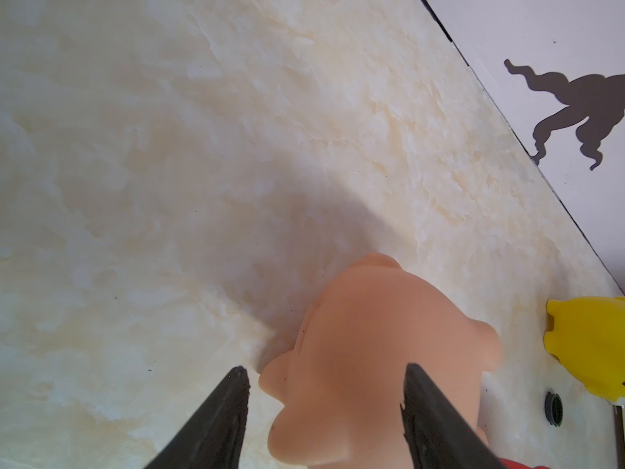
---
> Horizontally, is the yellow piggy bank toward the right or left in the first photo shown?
right
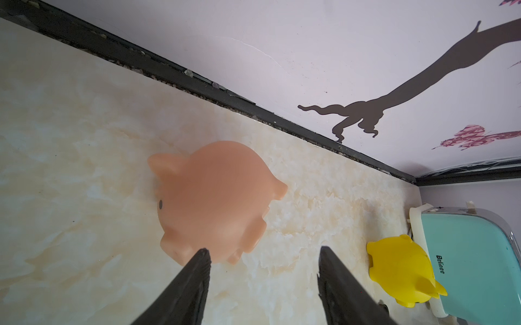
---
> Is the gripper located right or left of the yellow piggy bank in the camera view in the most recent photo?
left
